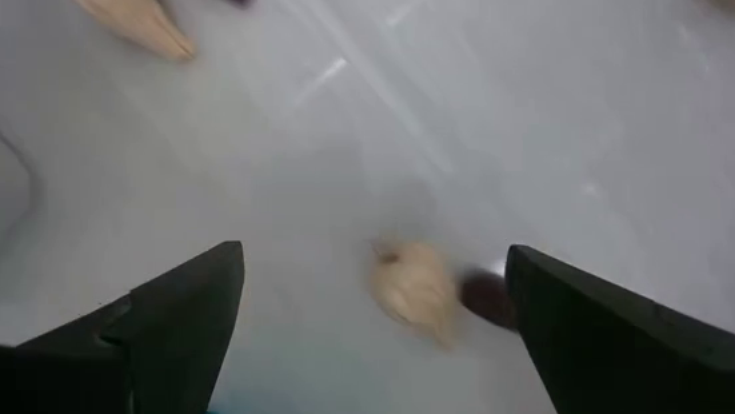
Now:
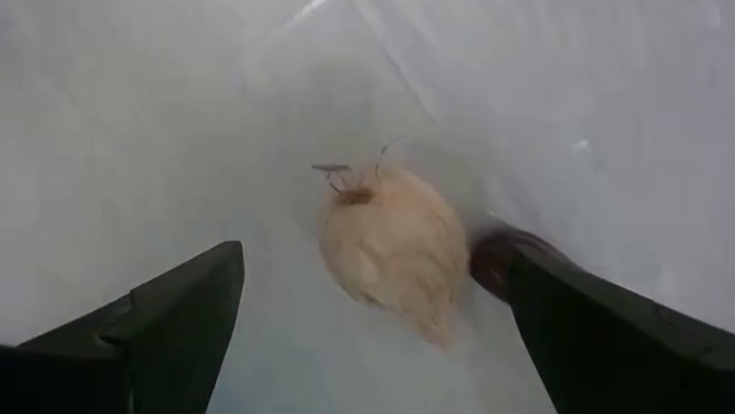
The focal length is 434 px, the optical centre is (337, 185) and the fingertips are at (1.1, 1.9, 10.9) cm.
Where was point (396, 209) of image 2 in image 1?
[413, 264]
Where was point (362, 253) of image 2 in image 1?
[395, 290]
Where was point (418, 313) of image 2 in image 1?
[430, 325]
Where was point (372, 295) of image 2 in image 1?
[404, 316]
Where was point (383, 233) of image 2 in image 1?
[406, 278]
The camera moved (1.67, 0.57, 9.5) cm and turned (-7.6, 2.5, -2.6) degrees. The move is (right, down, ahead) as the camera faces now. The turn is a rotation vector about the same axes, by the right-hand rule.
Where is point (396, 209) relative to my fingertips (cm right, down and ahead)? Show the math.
Match in image 1: (413, 264)
Lens distortion: small
With the camera's turn undone = (413, 264) rotated by (7.6, -2.5, 2.6) degrees = (390, 208)
Shift in x = 390 − 396 = -6 px, too small to triangulate
Depth by eye ≈ 11.5 cm
Right of the camera = (x − centre x) × depth / focal length = (396 − 337) × 11.5 / 434 = 1.6 cm
Down from the camera = (y − centre y) × depth / focal length = (209 − 185) × 11.5 / 434 = 0.6 cm
From the fingertips = (right, down, depth) − fingertips = (1.6, 0.6, 11.5) − (1.1, 1.9, 10.9) = (0.5, -1.3, 0.6) cm
Would the fingertips close on that exact spot? maybe
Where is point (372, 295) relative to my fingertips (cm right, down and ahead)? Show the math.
Match in image 1: (404, 316)
Lens distortion: small
With the camera's turn undone = (404, 316) rotated by (7.6, -2.5, 2.6) degrees = (378, 257)
Shift in y = 257 − 295 = -38 px
Pixels from centre = 257 − 185 = 72 px
Depth = (focal length × move down − pixels from centre × move ahead) / shift = (434 × 0.57 − 72 × 9.5) / (-38) = (247.38 − 684) / (-38) = -436.62 / (-38) = 11.5 cm
Right of the camera = (x − centre x) × depth / focal length = (372 − 337) × 11.5 / 434 = 0.9 cm
Down from the camera = (y − centre y) × depth / focal length = (295 − 185) × 11.5 / 434 = 2.9 cm
From the fingertips = (right, down, depth) − fingertips = (0.9, 2.9, 11.5) − (1.1, 1.9, 10.9) = (-0.2, 1.0, 0.6) cm
Would the fingertips close on that exact spot? maybe
